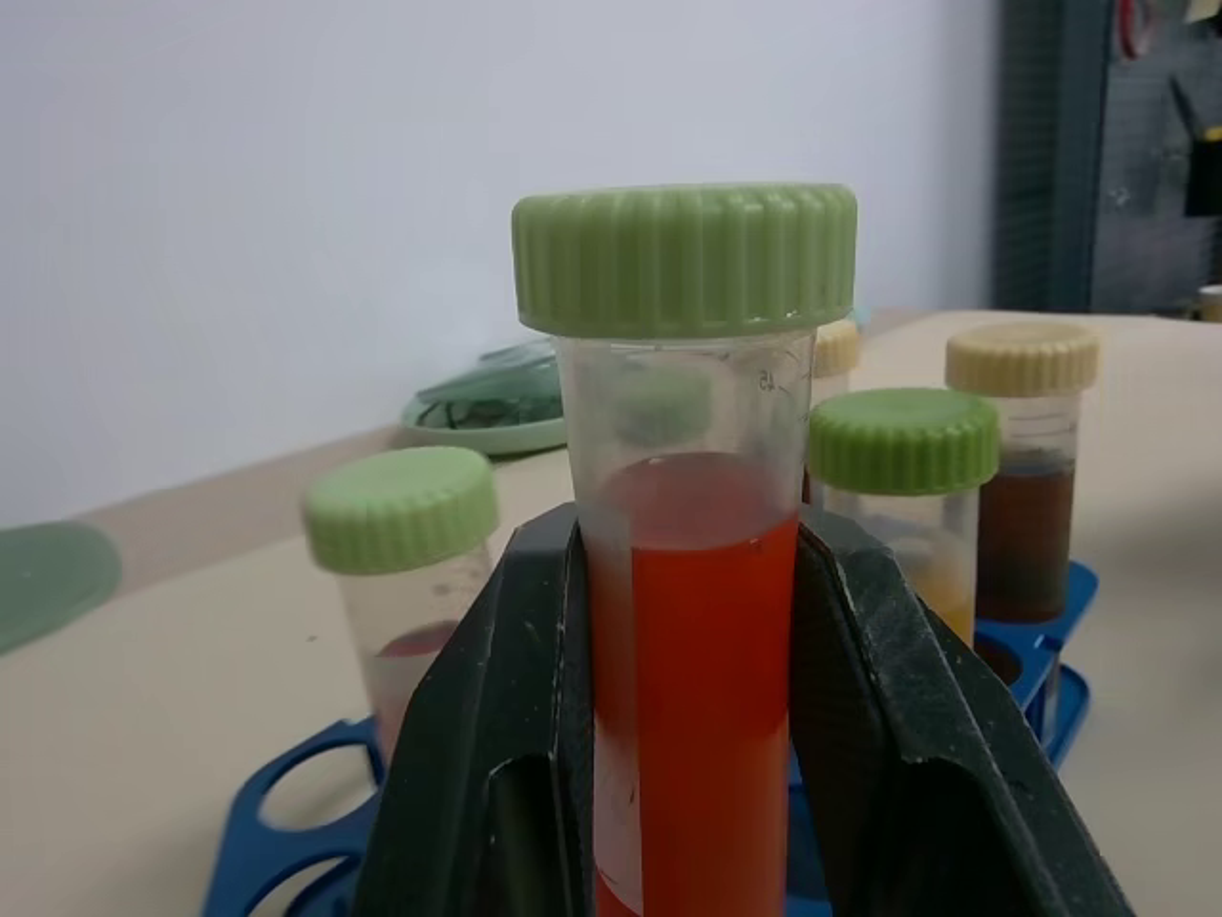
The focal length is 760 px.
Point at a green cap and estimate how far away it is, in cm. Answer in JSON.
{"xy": [673, 262], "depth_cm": 6.3}
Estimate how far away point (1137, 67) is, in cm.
117.9
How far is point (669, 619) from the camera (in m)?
0.077
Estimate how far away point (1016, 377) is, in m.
0.181
